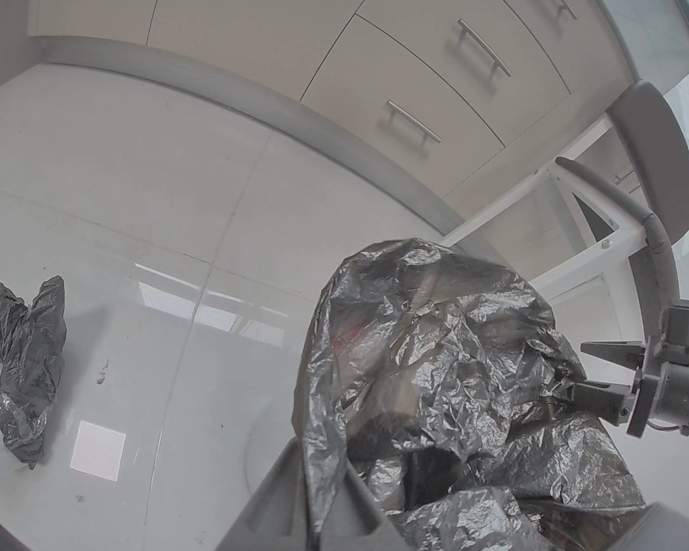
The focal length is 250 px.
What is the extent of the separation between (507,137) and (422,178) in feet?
0.789

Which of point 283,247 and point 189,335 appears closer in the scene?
point 189,335

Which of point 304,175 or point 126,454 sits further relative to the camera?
point 304,175

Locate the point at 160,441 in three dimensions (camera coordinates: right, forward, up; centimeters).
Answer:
(-18.8, 17.7, -16.9)

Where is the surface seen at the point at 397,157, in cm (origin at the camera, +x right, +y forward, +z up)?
(13.8, 60.9, 29.7)

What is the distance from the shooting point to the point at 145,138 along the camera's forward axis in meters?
0.348

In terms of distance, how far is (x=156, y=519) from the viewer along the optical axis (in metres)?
0.129

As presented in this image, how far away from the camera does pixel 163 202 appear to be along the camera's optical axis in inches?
12.45

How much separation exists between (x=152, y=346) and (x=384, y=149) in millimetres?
624

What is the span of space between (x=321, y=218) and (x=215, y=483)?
478 millimetres

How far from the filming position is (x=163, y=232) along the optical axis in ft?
0.968

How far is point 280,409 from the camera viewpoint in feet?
0.903

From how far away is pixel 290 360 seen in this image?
12.54 inches

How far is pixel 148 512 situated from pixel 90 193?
1.398 feet

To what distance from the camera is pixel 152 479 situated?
0.497ft

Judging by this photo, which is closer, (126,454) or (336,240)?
(126,454)

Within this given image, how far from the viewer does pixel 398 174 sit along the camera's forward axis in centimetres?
67.4

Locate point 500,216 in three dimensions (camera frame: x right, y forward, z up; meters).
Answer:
(0.484, 0.721, 0.191)

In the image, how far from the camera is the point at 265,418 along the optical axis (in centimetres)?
25.9

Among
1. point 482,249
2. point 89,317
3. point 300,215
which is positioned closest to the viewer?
point 89,317

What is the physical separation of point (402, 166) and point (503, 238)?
449mm

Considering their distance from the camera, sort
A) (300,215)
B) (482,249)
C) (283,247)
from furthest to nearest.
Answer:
(482,249) > (300,215) > (283,247)

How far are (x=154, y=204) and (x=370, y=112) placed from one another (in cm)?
47.7
